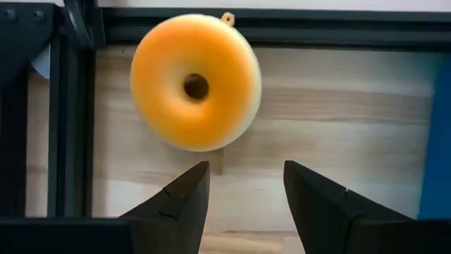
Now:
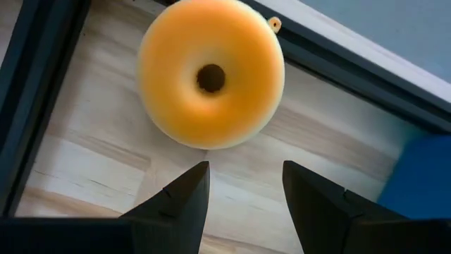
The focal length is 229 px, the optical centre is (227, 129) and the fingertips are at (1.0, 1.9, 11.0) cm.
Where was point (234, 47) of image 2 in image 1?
[200, 53]
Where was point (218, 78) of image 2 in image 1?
[203, 84]
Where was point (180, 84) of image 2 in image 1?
[170, 100]
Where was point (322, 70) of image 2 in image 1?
[309, 40]
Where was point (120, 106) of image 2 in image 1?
[141, 139]
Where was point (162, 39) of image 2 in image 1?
[141, 70]
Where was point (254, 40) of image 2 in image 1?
[213, 41]
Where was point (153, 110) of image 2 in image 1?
[157, 130]
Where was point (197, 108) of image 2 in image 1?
[191, 116]
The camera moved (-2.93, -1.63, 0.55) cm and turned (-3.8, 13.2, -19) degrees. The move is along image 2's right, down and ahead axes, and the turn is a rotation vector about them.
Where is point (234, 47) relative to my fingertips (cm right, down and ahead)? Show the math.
Match in image 1: (200, 53)
Lens distortion: small
Without the rotation = (200, 53) rotated by (3.8, -13.2, 19) degrees = (175, 18)
Disparity in x = 175 - 234 = -59 px
Pixels from centre = 175 - 227 = -52 px
Depth = (focal length · move right - pixels from centre · move ahead) / disparity = (229 · (-2.93) - (-52) · 0.55) / (-59) = (-670.97 - (-28.6)) / (-59) = -642.37 / (-59) = 10.9 cm
Right of the camera = (x - centre x) · depth / focal length = (234 - 227) · 10.9 / 229 = 0.3 cm
Down from the camera = (y - centre y) · depth / focal length = (47 - 129) · 10.9 / 229 = -3.9 cm
From the fingertips = (right, down, depth) - fingertips = (0.3, -3.9, 10.9) - (1.0, 1.9, 11.0) = (-0.7, -5.8, -0.1) cm
Between the fingers? no
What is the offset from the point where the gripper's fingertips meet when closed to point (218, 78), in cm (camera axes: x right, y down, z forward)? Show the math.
Match in image 1: (203, 84)
Lens distortion: small
Without the rotation = (203, 84) rotated by (3.8, -13.2, 19) degrees = (167, 51)
Disparity in x = 167 - 218 = -51 px
Pixels from centre = 167 - 227 = -60 px
Depth = (focal length · move right - pixels from centre · move ahead) / disparity = (229 · (-2.93) - (-60) · 0.55) / (-51) = (-670.97 - (-33)) / (-51) = -637.97 / (-51) = 12.5 cm
Right of the camera = (x - centre x) · depth / focal length = (218 - 227) · 12.5 / 229 = -0.5 cm
Down from the camera = (y - centre y) · depth / focal length = (78 - 129) · 12.5 / 229 = -2.8 cm
From the fingertips = (right, down, depth) - fingertips = (-0.5, -2.8, 12.5) - (1.0, 1.9, 11.0) = (-1.5, -4.7, 1.5) cm
Between the fingers? no
